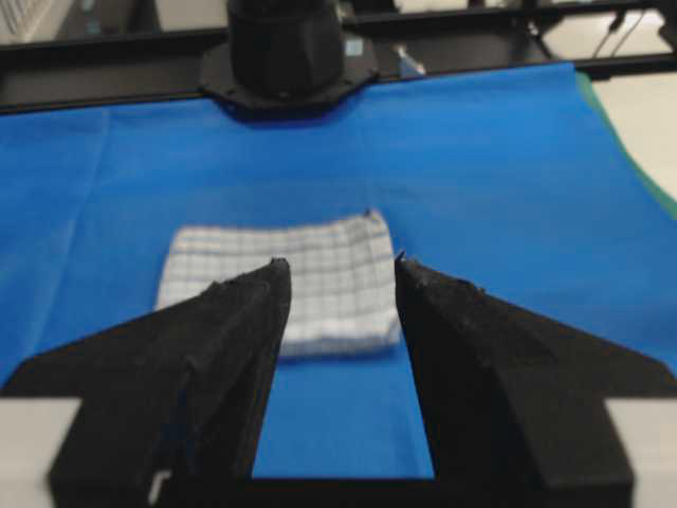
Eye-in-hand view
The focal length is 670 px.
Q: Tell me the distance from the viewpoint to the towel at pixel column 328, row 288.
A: ~20.5 in
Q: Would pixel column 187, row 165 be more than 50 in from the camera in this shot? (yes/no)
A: no
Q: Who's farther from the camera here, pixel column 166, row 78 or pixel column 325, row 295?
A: pixel column 166, row 78
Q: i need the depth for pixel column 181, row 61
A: ~34.0 in
